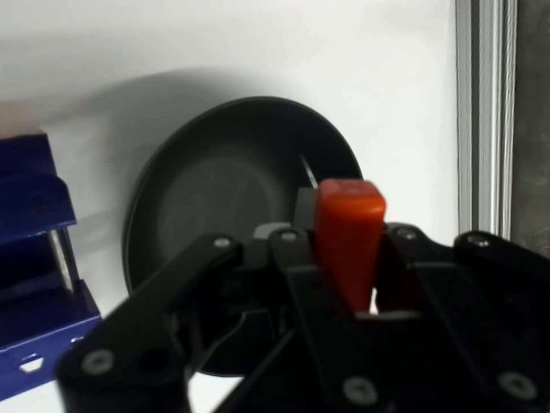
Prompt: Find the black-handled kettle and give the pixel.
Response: I don't see the black-handled kettle anywhere in the frame.

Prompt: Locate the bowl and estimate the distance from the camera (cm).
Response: [215, 201], 30.9 cm

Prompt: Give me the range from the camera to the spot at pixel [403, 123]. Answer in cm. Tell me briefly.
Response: About 39.5 cm from the camera.

